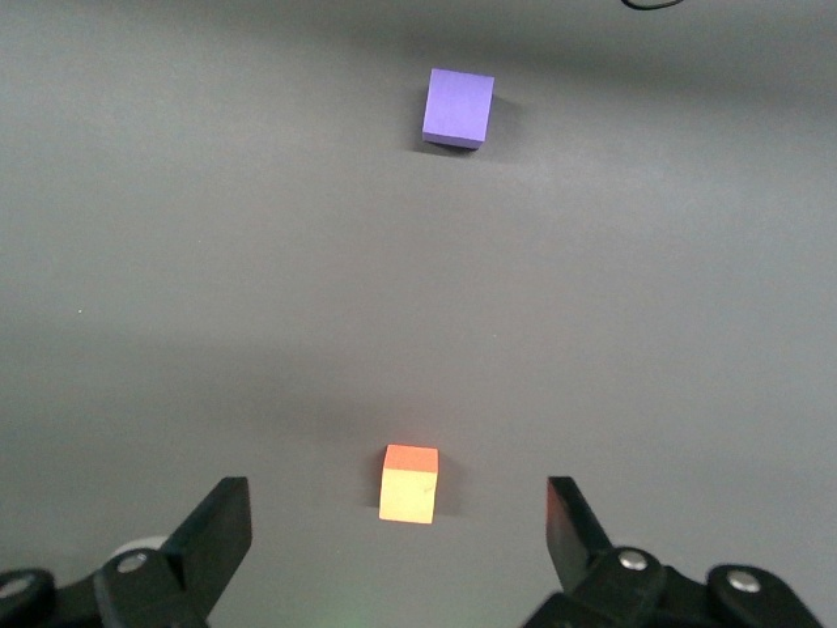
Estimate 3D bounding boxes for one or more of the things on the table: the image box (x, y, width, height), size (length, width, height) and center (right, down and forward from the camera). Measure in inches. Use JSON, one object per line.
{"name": "orange cube", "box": [379, 445, 59, 78], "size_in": [2.7, 2.3, 2.4], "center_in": [-0.4, 7.6, 23.1]}

